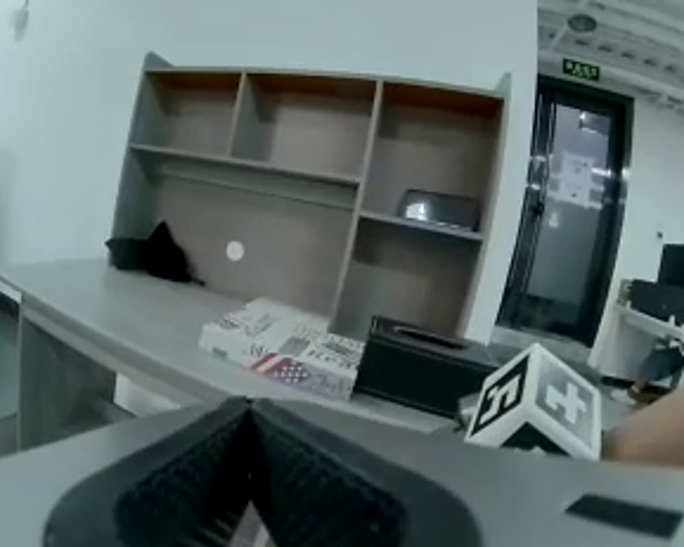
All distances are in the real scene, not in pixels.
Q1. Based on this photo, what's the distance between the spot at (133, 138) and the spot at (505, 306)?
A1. 345.7 cm

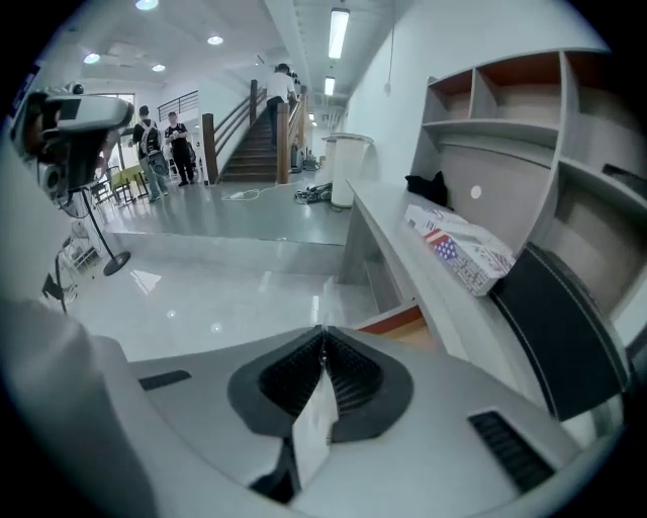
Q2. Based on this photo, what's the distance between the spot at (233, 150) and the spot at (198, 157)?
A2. 87.3 cm

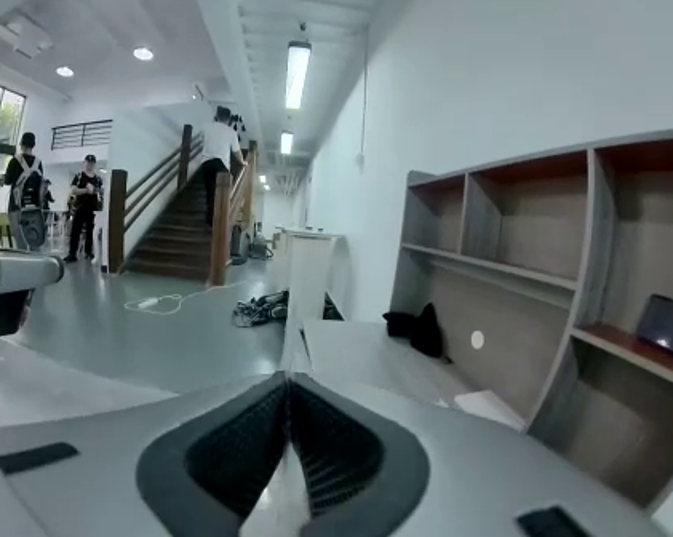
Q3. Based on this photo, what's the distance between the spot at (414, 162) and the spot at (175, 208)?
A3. 417.6 cm

